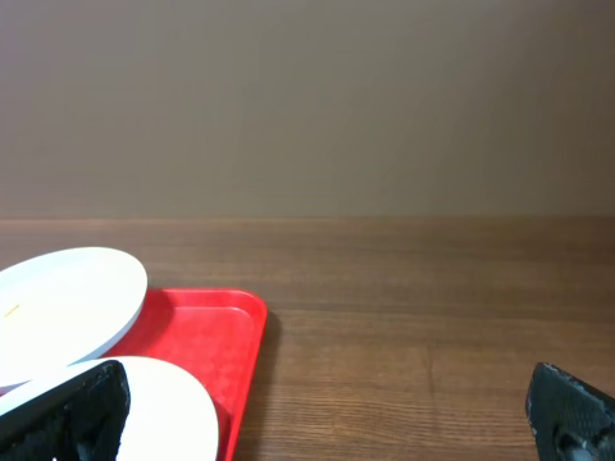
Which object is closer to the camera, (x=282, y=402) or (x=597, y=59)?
(x=282, y=402)

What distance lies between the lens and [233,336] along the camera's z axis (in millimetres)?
387

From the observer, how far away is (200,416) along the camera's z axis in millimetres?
288

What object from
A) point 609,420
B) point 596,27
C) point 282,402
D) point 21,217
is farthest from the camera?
point 21,217

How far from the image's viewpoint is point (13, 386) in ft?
1.060

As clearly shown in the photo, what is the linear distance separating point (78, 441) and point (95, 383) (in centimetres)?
1.0

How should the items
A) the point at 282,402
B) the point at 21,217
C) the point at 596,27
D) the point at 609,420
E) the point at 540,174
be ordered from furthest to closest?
the point at 21,217, the point at 540,174, the point at 596,27, the point at 282,402, the point at 609,420

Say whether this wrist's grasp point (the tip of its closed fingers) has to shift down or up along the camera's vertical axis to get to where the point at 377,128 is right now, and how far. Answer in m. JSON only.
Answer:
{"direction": "up", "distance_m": 0.173}

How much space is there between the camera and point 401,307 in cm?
41.6

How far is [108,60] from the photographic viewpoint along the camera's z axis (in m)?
0.553

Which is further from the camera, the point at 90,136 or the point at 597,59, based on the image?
the point at 90,136

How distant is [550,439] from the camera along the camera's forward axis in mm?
83

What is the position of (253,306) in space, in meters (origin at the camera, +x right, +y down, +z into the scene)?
(-0.053, 0.075, 0.416)

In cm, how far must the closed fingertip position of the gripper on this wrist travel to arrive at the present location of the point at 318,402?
24.2

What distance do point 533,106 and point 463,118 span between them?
0.090m

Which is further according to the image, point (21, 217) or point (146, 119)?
point (21, 217)

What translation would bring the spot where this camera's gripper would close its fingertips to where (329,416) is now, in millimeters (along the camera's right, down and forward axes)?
(12, 103, 210)

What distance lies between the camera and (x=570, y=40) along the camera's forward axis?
1.590 feet

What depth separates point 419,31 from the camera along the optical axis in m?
0.498

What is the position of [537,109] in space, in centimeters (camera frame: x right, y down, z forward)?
(30.1, -15.9, 52.6)

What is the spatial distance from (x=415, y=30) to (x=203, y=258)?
1.262 feet

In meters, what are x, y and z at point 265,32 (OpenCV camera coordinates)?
(-0.051, -0.247, 0.518)

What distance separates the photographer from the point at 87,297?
1.439 feet

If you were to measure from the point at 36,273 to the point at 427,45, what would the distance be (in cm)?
51.9

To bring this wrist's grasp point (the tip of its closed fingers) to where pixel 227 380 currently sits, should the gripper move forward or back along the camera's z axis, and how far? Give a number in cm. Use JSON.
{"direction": "forward", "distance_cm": 24.5}

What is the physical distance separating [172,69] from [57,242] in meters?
0.286

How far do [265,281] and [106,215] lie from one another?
0.340 meters
